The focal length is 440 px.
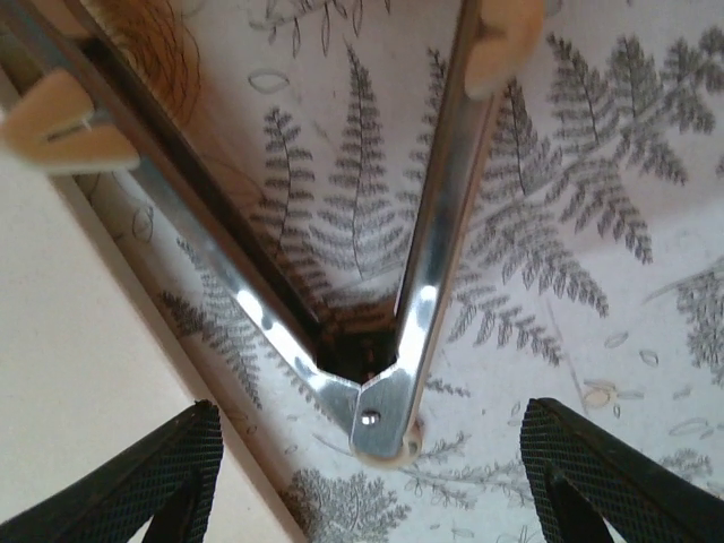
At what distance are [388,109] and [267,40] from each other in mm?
31

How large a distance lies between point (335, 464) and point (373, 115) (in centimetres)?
11.7

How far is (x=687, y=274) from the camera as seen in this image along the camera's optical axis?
0.374ft

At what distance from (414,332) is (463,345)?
23mm

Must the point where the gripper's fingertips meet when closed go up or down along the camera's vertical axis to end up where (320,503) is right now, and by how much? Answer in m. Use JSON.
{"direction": "down", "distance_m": 0.054}

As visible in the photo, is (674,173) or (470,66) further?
(674,173)

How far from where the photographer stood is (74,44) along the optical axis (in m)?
0.09

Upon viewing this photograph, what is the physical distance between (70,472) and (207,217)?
131 millimetres

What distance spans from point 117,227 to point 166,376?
49mm

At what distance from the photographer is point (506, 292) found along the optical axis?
120 mm

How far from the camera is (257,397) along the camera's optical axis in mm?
144

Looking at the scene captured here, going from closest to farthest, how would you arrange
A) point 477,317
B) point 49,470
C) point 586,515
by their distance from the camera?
1. point 586,515
2. point 477,317
3. point 49,470

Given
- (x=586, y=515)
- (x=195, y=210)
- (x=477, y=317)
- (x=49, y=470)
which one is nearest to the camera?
(x=586, y=515)

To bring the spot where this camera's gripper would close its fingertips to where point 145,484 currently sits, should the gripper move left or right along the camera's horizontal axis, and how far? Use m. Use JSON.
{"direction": "left", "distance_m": 0.035}

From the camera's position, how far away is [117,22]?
97 millimetres

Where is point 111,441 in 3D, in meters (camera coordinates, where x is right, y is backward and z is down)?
(-0.090, -0.155, 0.059)

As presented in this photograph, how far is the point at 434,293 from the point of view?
4.31 inches

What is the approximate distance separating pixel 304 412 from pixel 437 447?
0.151 ft

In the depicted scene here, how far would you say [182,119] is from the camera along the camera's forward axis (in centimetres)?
10.6

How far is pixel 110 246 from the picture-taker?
12.0 cm

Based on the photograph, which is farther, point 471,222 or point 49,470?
point 49,470

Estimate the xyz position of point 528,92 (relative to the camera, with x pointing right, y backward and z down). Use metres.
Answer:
(0.037, -0.098, -0.041)

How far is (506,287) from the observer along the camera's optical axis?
12.0cm

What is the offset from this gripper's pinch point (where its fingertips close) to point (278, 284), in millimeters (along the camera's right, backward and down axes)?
(-25, -22, -30)

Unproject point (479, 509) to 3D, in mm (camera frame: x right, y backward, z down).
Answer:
(42, -161, 86)

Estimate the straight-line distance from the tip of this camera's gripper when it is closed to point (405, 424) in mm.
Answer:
30

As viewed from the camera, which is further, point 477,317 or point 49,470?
point 49,470
